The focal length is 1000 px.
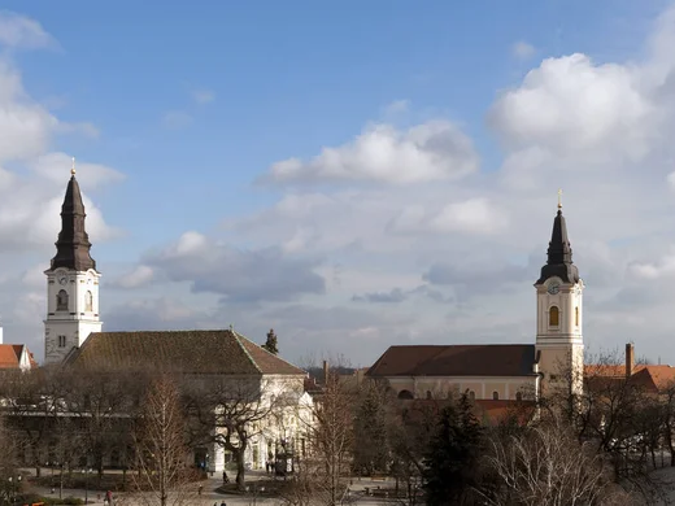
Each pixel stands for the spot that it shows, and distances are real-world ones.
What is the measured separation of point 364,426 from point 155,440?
26.2m

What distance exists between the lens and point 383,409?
6635 cm

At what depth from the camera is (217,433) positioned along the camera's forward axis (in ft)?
187

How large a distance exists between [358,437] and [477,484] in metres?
25.1

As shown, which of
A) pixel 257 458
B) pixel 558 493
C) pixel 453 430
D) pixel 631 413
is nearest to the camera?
pixel 558 493

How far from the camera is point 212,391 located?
57.2 m

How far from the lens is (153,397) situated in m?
47.7

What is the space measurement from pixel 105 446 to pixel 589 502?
32.9 m

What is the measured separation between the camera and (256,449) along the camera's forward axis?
2578 inches

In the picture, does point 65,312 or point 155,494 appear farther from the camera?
point 65,312

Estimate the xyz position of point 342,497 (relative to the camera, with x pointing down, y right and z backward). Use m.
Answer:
(10.31, 0.19, -42.25)

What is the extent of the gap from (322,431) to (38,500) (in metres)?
13.5

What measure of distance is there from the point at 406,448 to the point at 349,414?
24.0 ft

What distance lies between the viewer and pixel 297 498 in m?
37.6

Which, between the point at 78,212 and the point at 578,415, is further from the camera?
the point at 78,212

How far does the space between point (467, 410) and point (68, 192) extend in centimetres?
4399

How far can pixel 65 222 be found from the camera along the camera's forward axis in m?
75.4

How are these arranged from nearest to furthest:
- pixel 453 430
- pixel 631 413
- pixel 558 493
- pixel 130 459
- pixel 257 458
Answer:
pixel 558 493 < pixel 453 430 < pixel 631 413 < pixel 130 459 < pixel 257 458

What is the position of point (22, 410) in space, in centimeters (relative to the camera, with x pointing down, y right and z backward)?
(950, -1896, -6056)

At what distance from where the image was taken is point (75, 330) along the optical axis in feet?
245

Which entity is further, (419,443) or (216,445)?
(216,445)

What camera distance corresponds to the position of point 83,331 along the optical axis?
246 ft

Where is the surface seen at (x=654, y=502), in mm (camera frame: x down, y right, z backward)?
(10270, 13043, -41118)
